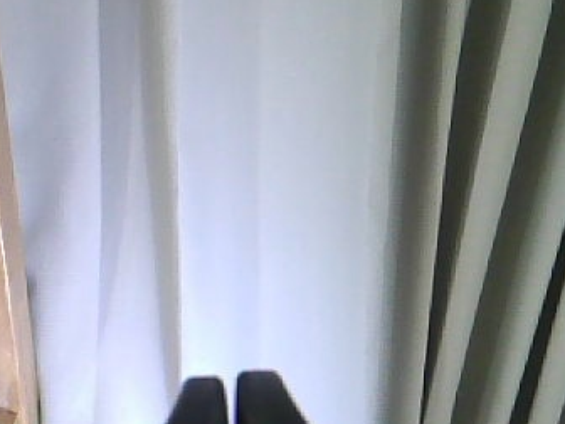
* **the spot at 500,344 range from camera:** 1.15 m
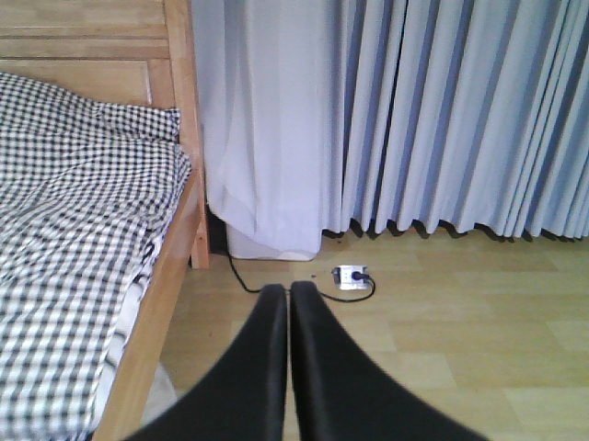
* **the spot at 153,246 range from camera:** 0.89 m
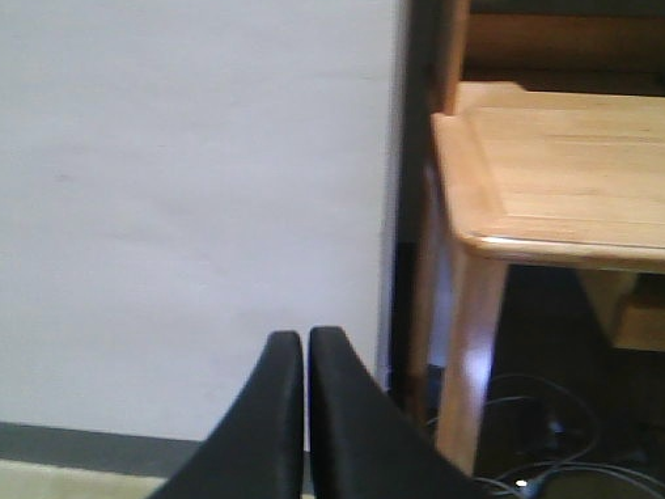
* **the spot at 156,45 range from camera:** 0.78 m
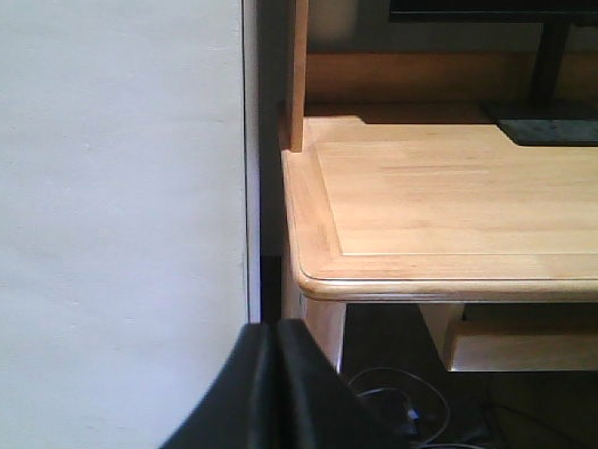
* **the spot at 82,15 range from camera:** 0.64 m
